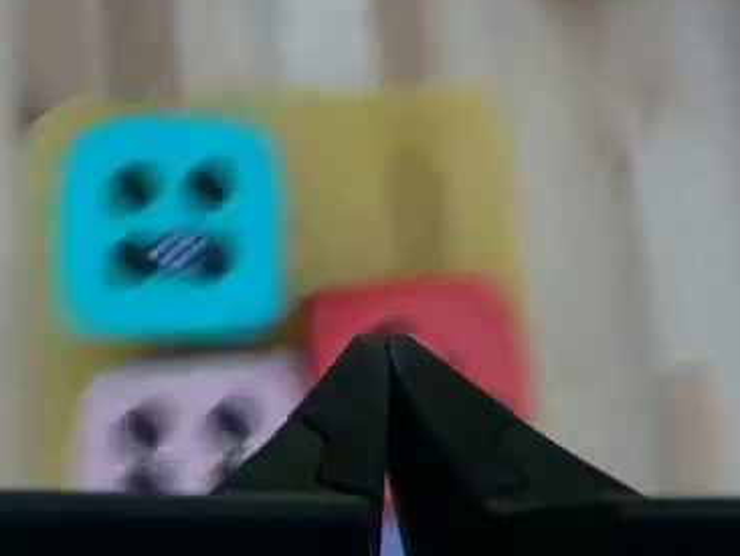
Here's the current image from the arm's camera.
To slide the pink die at 178,415 away from the centre of the photo, which side of it should I push, left or right? Return JSON.
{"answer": "right"}
Suppose another picture is butted against this photo's left edge. Is the pink die at 178,415 nearer that shared border than the opposite edge? Return JSON.
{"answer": "yes"}
